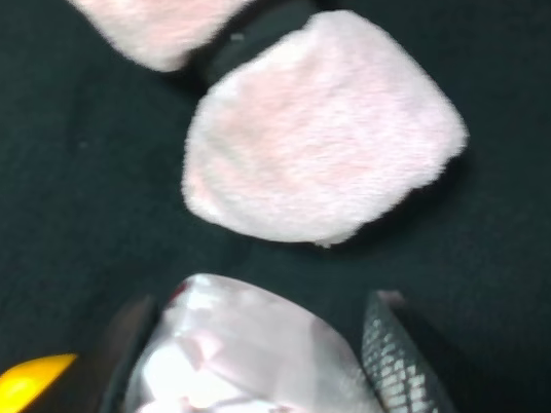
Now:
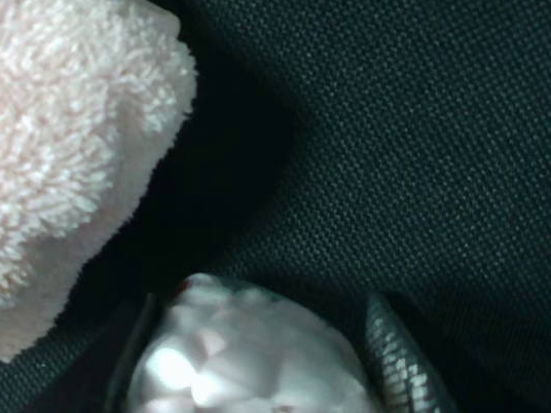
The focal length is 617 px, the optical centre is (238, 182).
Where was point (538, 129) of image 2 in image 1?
out of view
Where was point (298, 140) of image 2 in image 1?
[461, 174]
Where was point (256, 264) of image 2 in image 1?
[425, 233]
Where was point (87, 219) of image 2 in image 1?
[428, 182]
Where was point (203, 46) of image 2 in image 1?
hidden
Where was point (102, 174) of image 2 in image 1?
[440, 166]
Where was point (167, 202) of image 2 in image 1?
hidden
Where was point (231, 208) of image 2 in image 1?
[419, 201]
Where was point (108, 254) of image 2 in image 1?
hidden
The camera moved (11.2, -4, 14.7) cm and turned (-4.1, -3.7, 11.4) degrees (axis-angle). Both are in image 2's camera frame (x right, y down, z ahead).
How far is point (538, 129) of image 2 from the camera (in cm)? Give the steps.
In image 1: out of view, so can't triangulate
Depth by eye ≈ 15.7 cm
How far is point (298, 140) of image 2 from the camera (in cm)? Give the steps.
In image 1: (461, 174)
Lens distortion: small
Without the rotation = (461, 174) rotated by (4.1, 3.7, -11.4) degrees = (498, 80)
Parallax in x = 498 − 298 = 200 px
Pixels from centre = 498 − 238 = 260 px
Depth = (focal length × move right − pixels from centre × move ahead) / parallax = (617 × 11.2 − 260 × 14.7) / 200 = (6910.4 − 3822) / 200 = 3088.4 / 200 = 15.4 cm
